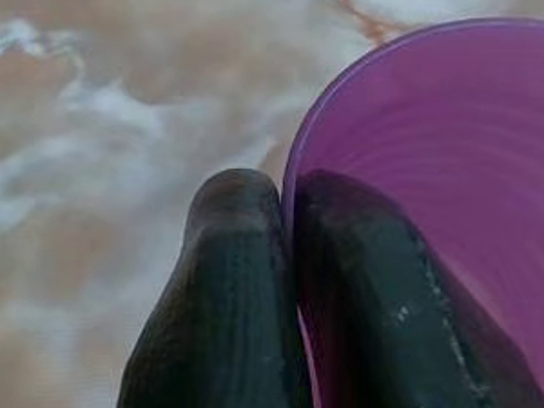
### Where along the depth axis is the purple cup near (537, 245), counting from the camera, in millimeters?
roughly 149 millimeters

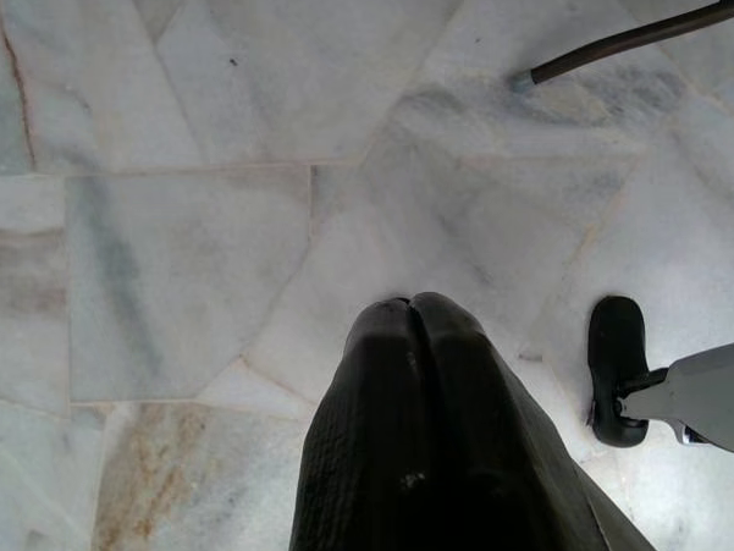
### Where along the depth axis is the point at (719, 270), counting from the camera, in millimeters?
roughly 667 millimeters

